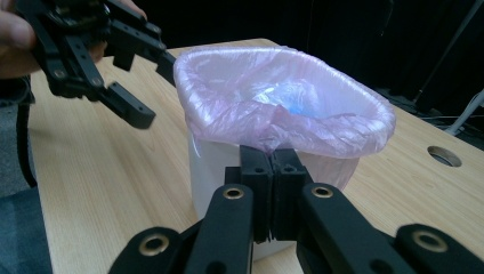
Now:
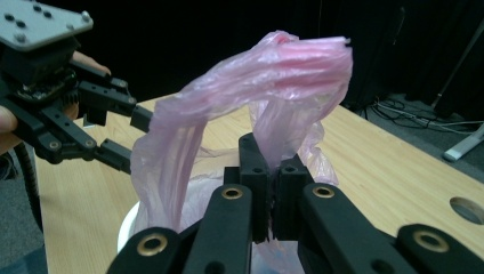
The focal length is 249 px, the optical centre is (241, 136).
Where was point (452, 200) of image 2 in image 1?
[430, 149]
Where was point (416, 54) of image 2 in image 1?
[401, 50]
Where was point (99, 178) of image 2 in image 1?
[90, 110]
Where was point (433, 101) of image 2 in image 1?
[414, 96]
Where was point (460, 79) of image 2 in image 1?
[440, 75]
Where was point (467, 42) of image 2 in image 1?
[448, 40]
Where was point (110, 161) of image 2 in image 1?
moved
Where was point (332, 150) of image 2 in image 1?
hidden
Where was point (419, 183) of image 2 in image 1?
[401, 134]
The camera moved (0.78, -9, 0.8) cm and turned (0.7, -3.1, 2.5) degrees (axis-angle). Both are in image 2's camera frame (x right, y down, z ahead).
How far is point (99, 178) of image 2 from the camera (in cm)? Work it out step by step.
In image 1: (90, 110)
Lens distortion: small
Corrected for the turn = (90, 110) rotated by (-0.7, 3.1, -2.5) degrees = (107, 120)
Disparity in y = 120 − 178 = -58 px
Pixels from centre = 120 − 136 = -16 px
Depth = (focal length × move down − pixels from centre × move ahead) ÷ disparity = (249 × (-9) − (-16) × 0.8) ÷ (-58) = (-2241 − (-12.8)) ÷ (-58) = -2228.2 ÷ (-58) = 38.4 cm
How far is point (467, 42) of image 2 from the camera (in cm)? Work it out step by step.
In image 1: (448, 40)
Lens distortion: small
Corrected for the turn = (448, 40) rotated by (-0.7, 3.1, -2.5) degrees = (466, 29)
Disparity in y = 29 − 42 = -13 px
Pixels from centre = 29 − 136 = -107 px
Depth = (focal length × move down − pixels from centre × move ahead) ÷ disparity = (249 × (-9) − (-107) × 0.8) ÷ (-13) = (-2241 − (-85.6)) ÷ (-13) = -2155.4 ÷ (-13) = 165.8 cm
